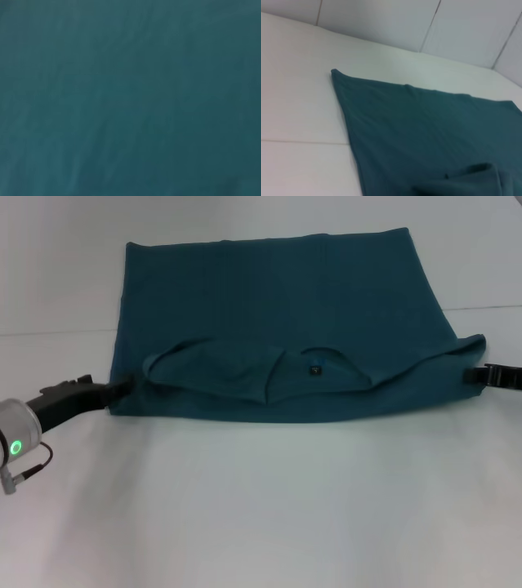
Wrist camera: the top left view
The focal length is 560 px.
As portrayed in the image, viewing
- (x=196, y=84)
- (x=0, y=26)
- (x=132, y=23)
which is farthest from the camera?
(x=0, y=26)

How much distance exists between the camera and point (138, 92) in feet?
1.39

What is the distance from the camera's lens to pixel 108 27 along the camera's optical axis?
1.637 ft

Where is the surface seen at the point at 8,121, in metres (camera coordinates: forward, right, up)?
(0.471, -0.103, -0.020)

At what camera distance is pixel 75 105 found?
44.6cm

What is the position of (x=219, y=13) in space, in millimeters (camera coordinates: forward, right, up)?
(448, 71, 67)

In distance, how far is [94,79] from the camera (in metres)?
0.46

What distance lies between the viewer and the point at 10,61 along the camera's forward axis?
0.52 metres

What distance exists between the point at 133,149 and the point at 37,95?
0.428 ft

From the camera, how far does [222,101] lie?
1.240ft

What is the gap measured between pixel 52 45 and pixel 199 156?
217 millimetres

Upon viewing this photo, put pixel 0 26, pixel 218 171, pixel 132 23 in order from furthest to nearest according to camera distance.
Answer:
pixel 0 26 > pixel 132 23 > pixel 218 171

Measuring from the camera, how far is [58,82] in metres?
0.48

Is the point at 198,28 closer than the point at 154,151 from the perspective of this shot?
No

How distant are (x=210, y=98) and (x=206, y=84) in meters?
0.02

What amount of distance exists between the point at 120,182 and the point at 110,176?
11 millimetres

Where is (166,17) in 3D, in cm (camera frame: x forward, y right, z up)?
(47.6, 3.1, 6.9)

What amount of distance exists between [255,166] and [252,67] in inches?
3.48

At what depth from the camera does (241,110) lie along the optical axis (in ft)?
1.20

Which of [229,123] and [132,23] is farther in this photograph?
[132,23]

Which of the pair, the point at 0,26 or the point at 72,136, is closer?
the point at 72,136

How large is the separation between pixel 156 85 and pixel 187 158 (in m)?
0.08

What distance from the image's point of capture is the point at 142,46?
461 millimetres
